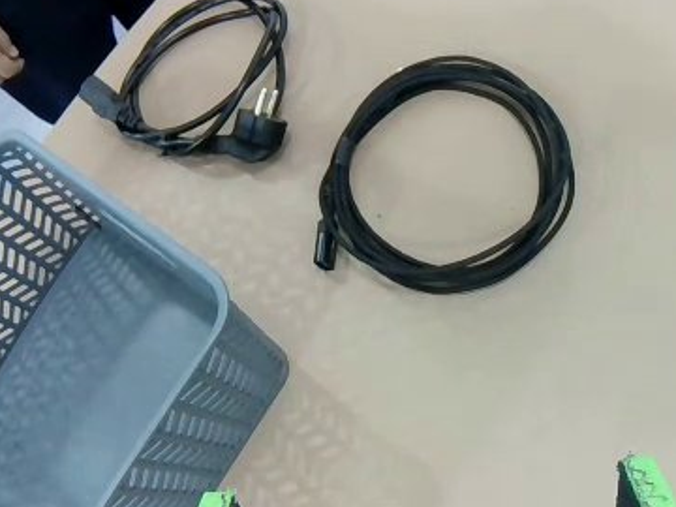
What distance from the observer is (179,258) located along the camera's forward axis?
330mm

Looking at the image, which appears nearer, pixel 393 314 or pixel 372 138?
pixel 393 314

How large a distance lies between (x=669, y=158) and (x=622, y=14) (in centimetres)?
13.2

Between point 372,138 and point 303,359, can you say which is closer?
point 303,359

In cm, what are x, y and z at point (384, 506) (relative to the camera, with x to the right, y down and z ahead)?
(2.5, 15.0, 38.3)

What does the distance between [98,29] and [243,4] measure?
1.298 feet

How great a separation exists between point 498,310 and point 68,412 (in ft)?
1.010

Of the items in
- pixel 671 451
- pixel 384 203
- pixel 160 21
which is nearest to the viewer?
pixel 671 451

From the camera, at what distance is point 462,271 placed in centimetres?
41.1

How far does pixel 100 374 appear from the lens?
1.504ft

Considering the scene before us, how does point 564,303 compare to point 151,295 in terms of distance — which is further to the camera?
point 151,295

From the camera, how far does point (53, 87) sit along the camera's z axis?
2.847 ft

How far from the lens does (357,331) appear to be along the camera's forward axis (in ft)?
1.398

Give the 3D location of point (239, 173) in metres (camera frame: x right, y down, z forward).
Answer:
(-0.073, -0.058, 0.490)

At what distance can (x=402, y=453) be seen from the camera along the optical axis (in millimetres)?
392

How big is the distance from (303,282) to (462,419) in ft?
0.452

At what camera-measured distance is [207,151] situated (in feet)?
1.619

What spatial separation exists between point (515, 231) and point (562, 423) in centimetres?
12.7

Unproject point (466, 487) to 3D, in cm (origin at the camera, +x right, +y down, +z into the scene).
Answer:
(7.3, 13.7, 37.6)

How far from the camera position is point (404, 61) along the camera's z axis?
0.494 m

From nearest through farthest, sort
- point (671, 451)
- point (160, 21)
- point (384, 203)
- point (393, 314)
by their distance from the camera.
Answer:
point (671, 451) < point (393, 314) < point (384, 203) < point (160, 21)

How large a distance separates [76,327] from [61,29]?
48.9 cm

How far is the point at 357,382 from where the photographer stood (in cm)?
41.4
